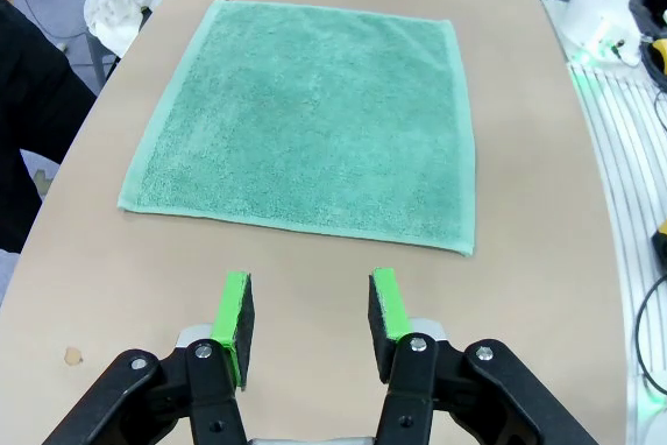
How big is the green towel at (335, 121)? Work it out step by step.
Actual size ≈ 34.8 cm
Endpoints: (161, 99), (473, 140)
Size in the image = sqrt((473 - 161)^2 + (140 - 99)^2) = 315 px
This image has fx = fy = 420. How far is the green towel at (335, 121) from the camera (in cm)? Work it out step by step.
Depth = focal length * actual size / size in the image = 420 * 34.8 / 315 = 46.4 cm
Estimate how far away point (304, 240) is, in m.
0.365
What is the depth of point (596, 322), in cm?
31.5
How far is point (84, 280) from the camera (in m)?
0.340
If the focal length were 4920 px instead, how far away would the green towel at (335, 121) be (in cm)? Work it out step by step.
Depth = focal length * actual size / size in the image = 4920 * 34.8 / 315 = 543.5 cm
